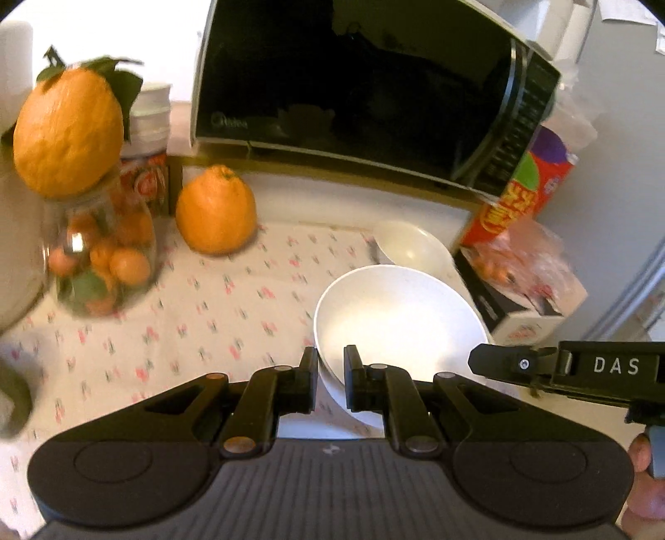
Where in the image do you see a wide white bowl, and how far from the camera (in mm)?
(398,320), 208 mm

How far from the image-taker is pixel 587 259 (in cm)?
57.6

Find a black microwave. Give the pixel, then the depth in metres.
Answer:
(366, 83), 0.284 metres

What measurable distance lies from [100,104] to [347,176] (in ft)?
1.08

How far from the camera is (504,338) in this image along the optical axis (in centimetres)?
61.8

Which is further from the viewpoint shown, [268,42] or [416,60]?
[416,60]

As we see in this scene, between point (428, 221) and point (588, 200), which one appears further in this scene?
point (588, 200)

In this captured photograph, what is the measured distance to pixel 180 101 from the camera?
315 mm

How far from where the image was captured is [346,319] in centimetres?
19.7

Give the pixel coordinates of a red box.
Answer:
(519,187)

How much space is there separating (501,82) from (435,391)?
39.0 cm

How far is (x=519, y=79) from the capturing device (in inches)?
10.77

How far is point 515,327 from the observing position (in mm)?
595

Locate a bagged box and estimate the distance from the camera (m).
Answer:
[523,286], 0.595 m

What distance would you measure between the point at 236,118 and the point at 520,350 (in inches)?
12.70

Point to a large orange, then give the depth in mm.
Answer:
(216, 216), 299 mm

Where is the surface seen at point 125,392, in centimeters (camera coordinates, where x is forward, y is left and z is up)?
(20.2, 16.9, -9.1)

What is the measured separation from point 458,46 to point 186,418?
40.1 cm

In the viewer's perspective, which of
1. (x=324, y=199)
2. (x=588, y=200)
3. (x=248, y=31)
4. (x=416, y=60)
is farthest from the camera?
(x=588, y=200)

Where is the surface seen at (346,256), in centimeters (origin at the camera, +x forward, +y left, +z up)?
(41.1, -2.1, 3.5)

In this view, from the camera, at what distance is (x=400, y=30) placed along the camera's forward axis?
0.787 ft

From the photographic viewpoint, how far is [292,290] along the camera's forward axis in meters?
0.34
